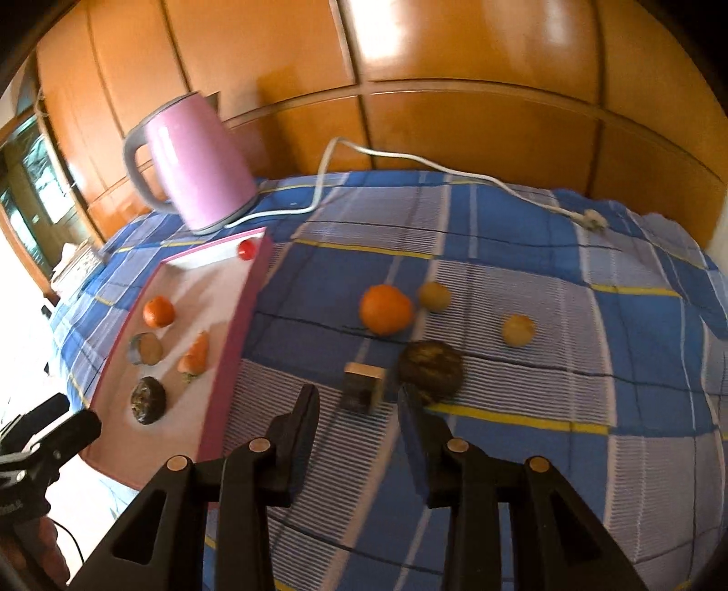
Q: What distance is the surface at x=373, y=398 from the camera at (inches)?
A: 6.5 in, roughly.
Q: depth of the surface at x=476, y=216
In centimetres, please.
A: 30.8 cm, roughly.
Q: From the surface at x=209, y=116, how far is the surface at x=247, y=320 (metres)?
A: Best guess: 0.340 m.
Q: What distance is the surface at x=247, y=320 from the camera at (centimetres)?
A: Close to 24.6 cm.
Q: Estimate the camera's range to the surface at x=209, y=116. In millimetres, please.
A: The depth is 301 mm.
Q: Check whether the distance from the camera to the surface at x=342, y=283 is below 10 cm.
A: no
